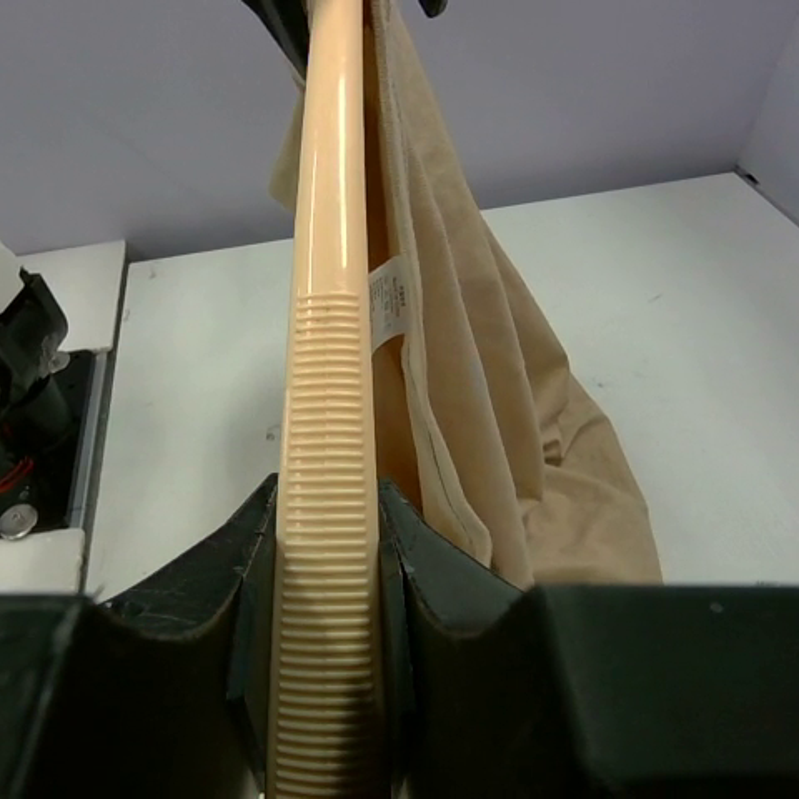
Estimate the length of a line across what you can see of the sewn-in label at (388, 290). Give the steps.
Actual size ~ 2.0 cm
Opposite edges: (388, 260), (388, 338)
Size in the image = 338 - 260 = 78 px
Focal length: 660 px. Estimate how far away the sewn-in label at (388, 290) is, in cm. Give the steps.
Distance = focal length * actual size / size in the image = 660 * 2.0 / 78 = 16.9 cm
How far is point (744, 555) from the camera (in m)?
0.43
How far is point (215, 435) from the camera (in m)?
0.54
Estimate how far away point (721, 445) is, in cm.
48.8
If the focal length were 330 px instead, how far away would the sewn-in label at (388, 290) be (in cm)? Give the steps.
Distance = focal length * actual size / size in the image = 330 * 2.0 / 78 = 8.5 cm
